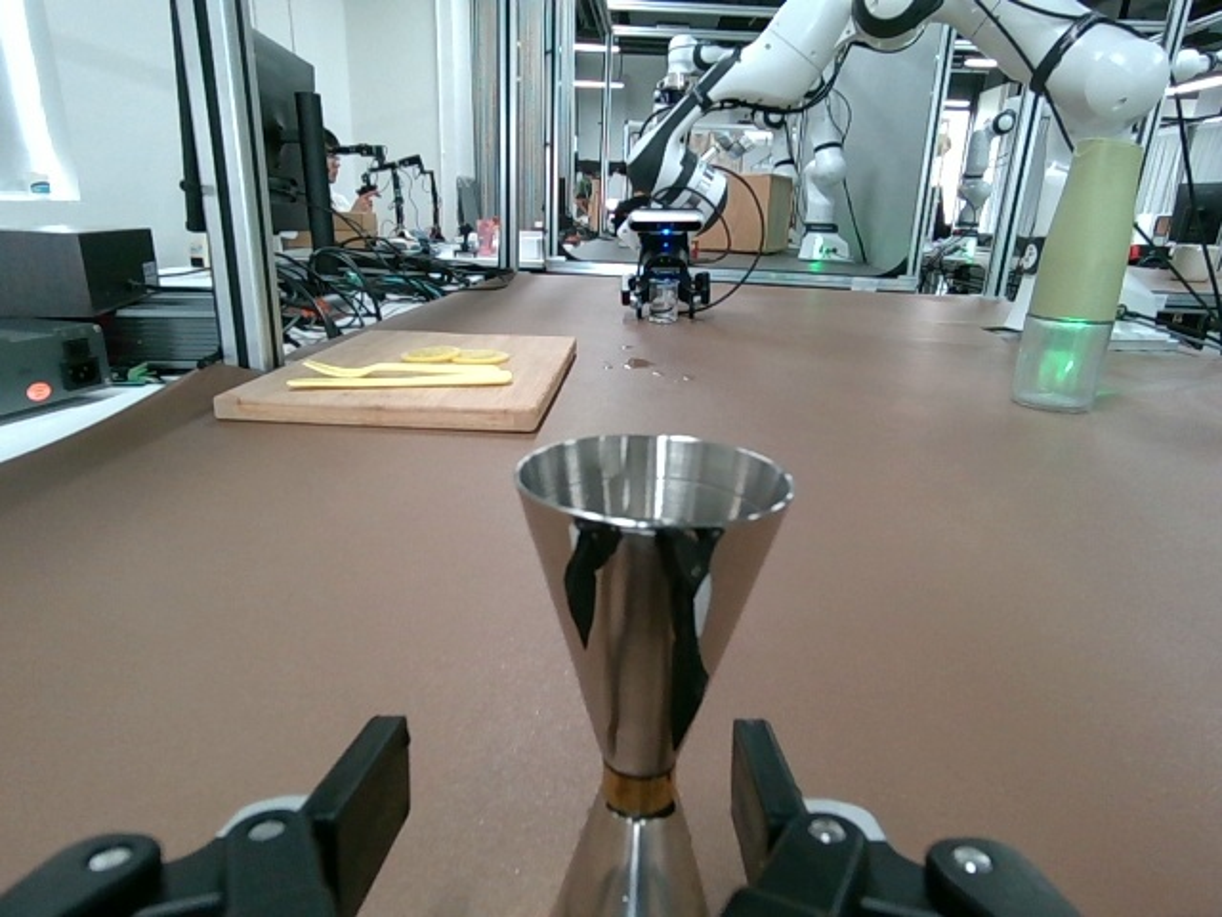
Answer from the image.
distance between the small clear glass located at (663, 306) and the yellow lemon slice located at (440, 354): 549mm.
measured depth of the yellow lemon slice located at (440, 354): 692mm.
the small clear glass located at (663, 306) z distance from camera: 1165mm.
